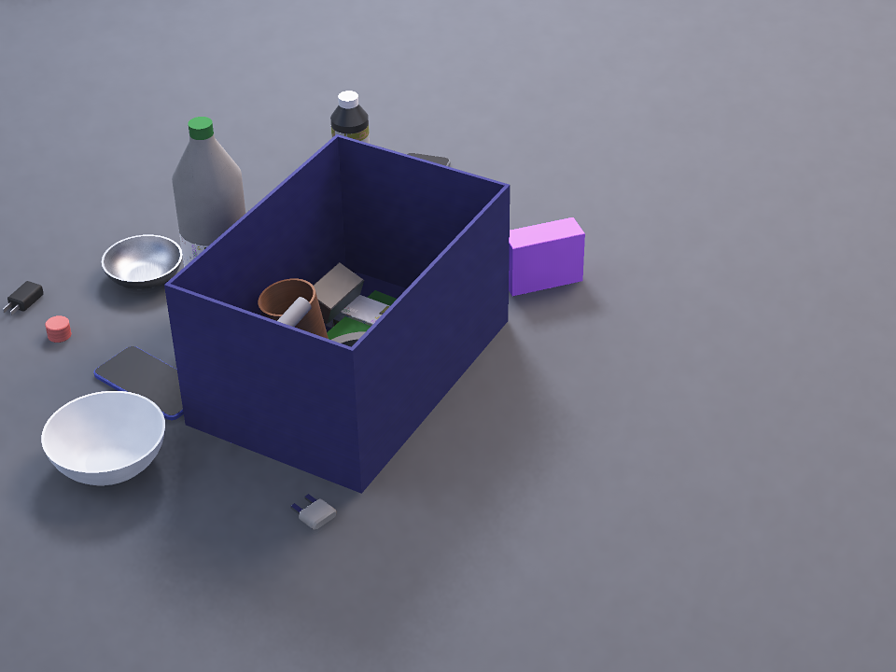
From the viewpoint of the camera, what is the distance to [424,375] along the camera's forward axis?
2010 millimetres

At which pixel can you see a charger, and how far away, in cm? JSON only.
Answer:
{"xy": [23, 297], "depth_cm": 223.2}

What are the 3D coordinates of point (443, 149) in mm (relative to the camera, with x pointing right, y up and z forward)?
(-7, 291, 2549)

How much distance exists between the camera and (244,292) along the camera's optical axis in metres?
2.071

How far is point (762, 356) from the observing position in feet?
7.031

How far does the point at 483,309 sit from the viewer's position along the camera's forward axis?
211.8cm

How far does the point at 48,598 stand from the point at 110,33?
133.4cm

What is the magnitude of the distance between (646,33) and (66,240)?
1.086 meters

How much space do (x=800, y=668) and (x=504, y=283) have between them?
668 mm

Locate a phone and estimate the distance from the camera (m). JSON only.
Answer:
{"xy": [144, 379], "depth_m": 2.108}

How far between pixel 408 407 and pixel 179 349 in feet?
0.938

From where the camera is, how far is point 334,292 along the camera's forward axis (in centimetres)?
214.5

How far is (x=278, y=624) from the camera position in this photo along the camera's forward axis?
1.790 metres

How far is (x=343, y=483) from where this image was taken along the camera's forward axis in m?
1.957

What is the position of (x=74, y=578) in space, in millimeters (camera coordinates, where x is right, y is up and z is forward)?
(-424, -275, 1848)

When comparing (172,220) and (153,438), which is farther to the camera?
(172,220)

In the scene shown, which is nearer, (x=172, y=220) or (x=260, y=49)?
(x=172, y=220)

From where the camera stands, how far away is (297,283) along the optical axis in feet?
6.840

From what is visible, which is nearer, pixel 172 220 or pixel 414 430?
pixel 414 430
